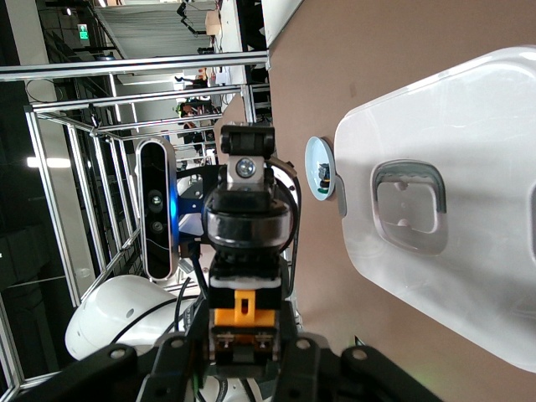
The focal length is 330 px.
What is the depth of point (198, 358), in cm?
12.3
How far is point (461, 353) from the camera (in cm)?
50.0
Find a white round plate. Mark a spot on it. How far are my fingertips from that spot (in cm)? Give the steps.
Where the fingertips would meet: at (248, 320), depth ≈ 16.4 cm
White round plate: at (319, 152), depth ≈ 90.4 cm
Forward = object depth - fingertip depth = 90.4 - 16.4 = 74.0 cm
Right of the fingertips ≈ 14.8 cm
Down from the fingertips ≈ -19.8 cm
Straight-line distance = sqrt(forward^2 + right^2 + down^2) = sqrt(74.0^2 + 14.8^2 + (-19.8)^2) = 78.0 cm
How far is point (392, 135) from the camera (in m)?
0.347
